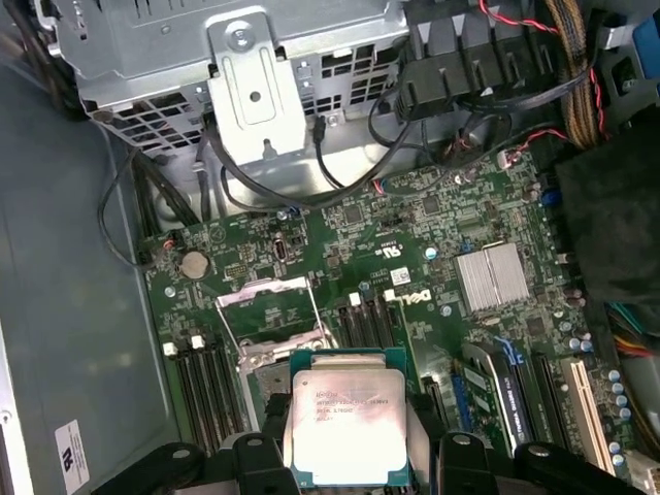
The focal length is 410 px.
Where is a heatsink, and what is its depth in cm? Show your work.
Position in the image: (491, 273)
Endpoints: (462, 285), (522, 269)
Size in pixels = √((522 - 462)² + (285 - 269)²) = 62 px
True size ≈ 4.5 cm
Distance from the camera = focal length × true size / size in pixels = 410 × 4.5 / 62 = 29.8 cm
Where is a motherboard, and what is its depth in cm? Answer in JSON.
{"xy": [448, 272], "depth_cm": 30.3}
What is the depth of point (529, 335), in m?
0.300
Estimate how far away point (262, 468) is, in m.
0.096
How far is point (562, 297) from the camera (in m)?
0.301
